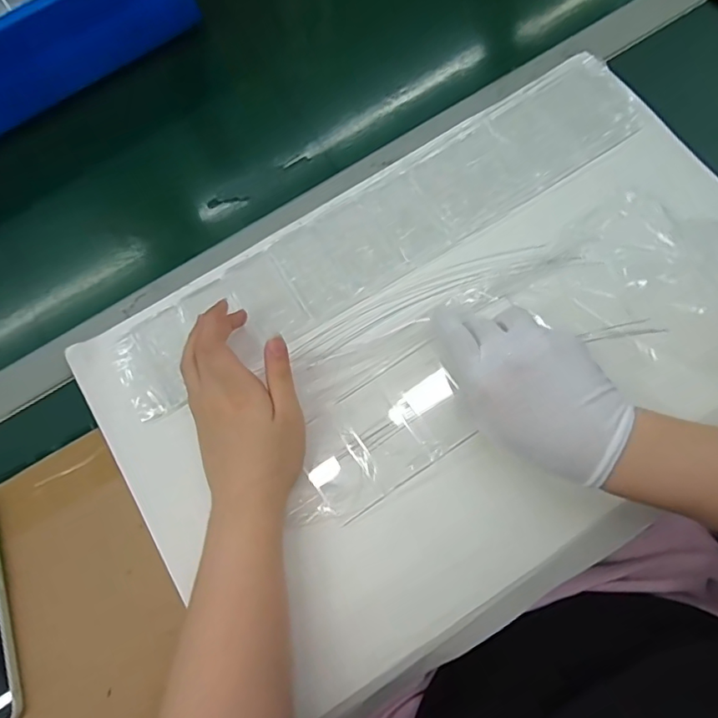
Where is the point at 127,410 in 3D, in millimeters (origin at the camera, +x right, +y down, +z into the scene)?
(-182, 40, 404)

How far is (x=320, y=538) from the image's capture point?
375mm

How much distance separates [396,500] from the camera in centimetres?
38.4

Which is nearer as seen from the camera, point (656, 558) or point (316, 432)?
point (316, 432)

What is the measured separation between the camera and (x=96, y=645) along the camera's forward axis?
0.36 m

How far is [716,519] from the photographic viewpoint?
0.31 metres

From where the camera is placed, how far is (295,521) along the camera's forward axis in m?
0.37

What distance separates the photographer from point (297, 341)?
414 millimetres

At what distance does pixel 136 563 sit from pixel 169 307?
20.1 centimetres

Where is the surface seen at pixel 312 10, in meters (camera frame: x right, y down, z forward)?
(-0.068, -0.511, 0.753)

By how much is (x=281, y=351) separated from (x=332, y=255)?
0.12 m

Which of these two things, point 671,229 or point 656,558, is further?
point 656,558

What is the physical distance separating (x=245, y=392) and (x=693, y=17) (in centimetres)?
57.3

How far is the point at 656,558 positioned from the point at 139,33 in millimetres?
733

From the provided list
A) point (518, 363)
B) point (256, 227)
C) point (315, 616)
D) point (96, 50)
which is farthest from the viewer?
point (96, 50)

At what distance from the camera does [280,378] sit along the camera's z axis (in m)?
0.36

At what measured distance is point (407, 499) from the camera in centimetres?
38.6

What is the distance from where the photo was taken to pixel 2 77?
0.52 m

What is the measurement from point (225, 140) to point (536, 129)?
54.2 centimetres

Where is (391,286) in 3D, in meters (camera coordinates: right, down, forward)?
(0.027, -0.060, 0.428)

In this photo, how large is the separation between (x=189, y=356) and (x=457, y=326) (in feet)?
0.65

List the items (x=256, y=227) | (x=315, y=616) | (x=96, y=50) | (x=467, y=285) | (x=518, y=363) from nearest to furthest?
1. (x=518, y=363)
2. (x=315, y=616)
3. (x=467, y=285)
4. (x=256, y=227)
5. (x=96, y=50)

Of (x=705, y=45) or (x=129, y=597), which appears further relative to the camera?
(x=705, y=45)
